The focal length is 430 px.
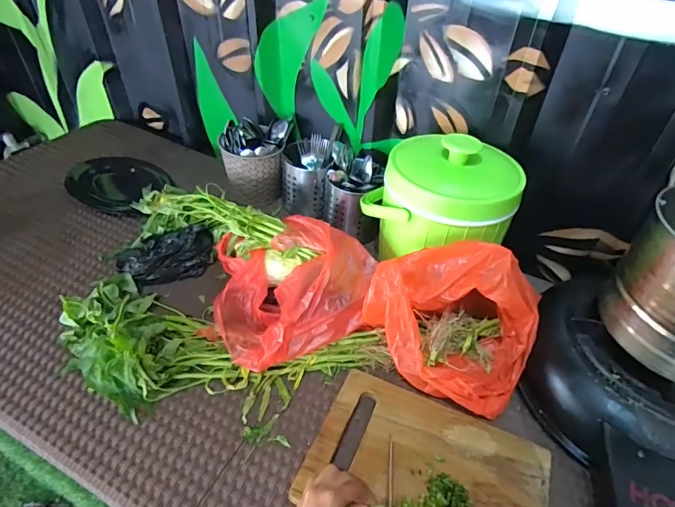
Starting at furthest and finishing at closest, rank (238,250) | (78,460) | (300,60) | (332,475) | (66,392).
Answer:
(300,60)
(238,250)
(66,392)
(78,460)
(332,475)

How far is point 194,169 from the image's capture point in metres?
1.06

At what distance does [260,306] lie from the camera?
0.70m

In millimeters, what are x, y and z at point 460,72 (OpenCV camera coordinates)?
(211, -308, 723)

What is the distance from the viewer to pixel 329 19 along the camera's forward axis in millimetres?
790

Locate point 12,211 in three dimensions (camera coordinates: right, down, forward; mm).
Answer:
(-669, -87, 900)

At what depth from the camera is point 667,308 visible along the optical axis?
515mm

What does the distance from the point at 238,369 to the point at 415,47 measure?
24.01 inches

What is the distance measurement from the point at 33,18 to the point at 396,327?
1295mm

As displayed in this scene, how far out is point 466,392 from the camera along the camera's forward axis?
57.7 centimetres

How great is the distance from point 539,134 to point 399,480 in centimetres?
58.8

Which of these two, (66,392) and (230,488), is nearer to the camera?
(230,488)

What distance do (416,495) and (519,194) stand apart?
44.7 centimetres

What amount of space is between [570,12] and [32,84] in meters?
1.52

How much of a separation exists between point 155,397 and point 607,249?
31.87 inches

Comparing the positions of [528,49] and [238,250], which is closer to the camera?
[528,49]

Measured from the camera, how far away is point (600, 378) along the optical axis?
0.56 meters

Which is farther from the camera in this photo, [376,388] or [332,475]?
[376,388]

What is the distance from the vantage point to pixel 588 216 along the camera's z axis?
30.39 inches

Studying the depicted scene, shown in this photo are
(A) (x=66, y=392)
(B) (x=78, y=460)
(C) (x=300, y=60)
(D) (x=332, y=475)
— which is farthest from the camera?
(C) (x=300, y=60)

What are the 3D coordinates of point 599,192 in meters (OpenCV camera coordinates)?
(0.457, -0.106, 0.733)

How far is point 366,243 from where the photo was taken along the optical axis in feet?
2.94

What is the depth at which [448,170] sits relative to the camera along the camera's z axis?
0.68 meters
